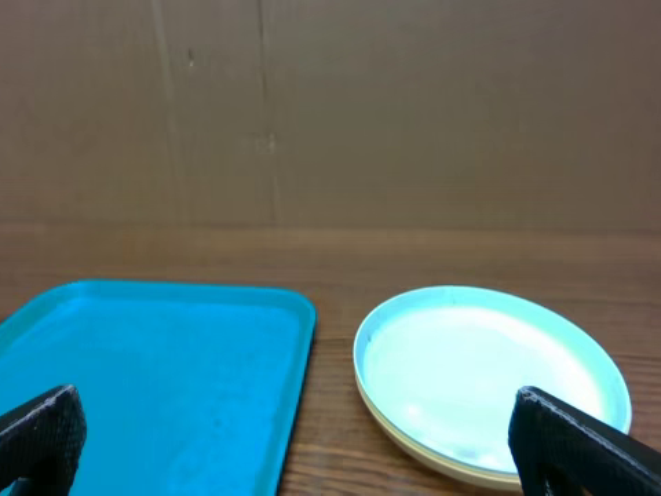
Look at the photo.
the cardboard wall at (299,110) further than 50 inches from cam no
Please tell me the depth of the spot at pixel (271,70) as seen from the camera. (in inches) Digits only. 22.4
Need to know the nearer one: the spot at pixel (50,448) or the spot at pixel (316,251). spot at pixel (50,448)
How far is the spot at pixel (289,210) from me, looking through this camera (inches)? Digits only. 25.5
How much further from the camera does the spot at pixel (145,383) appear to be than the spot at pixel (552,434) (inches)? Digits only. 10.6
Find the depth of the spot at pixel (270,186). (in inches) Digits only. 25.0
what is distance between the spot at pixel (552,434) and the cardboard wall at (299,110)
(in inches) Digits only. 21.8
